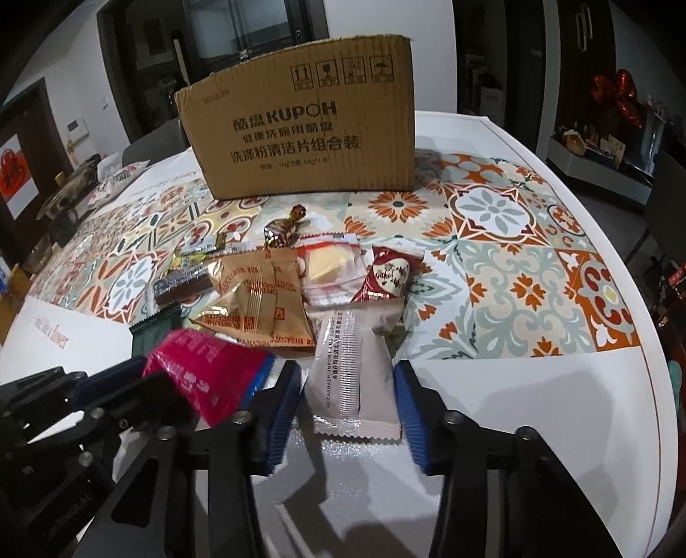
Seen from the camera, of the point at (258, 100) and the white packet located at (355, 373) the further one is the point at (258, 100).
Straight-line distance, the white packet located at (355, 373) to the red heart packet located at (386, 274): 61 millimeters.
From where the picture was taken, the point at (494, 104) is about 2213 millimeters away.
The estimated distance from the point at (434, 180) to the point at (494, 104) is 3408 millimeters.
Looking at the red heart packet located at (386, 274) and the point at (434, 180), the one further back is the point at (434, 180).
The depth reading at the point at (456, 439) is 66 millimeters.
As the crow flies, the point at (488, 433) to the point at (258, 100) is 271 millimeters.
